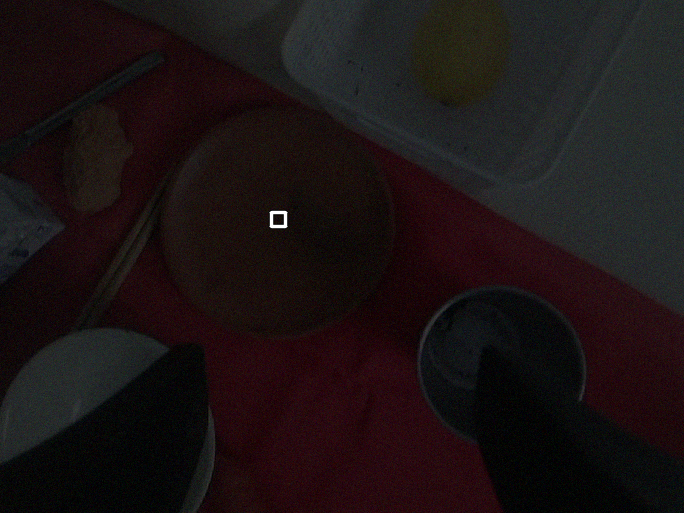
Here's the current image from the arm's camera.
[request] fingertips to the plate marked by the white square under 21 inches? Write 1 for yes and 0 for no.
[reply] 1
